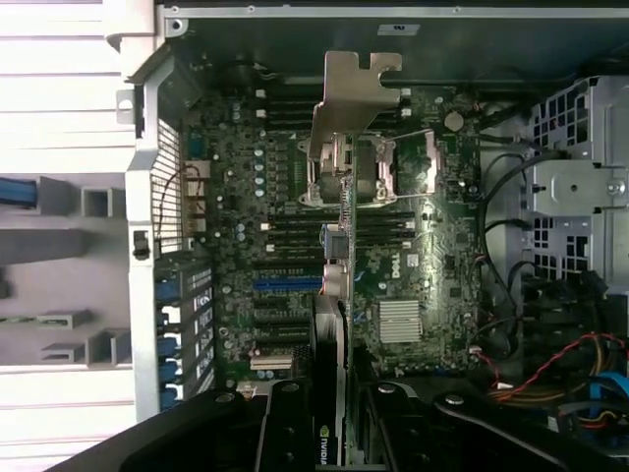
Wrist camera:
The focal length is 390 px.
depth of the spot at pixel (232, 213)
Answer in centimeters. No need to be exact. 40 centimeters
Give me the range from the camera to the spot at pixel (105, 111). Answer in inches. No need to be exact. 16 inches
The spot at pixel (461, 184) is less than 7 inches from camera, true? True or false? false
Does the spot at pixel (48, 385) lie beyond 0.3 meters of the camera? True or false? true
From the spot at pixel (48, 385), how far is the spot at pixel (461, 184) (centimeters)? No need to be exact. 50 centimeters
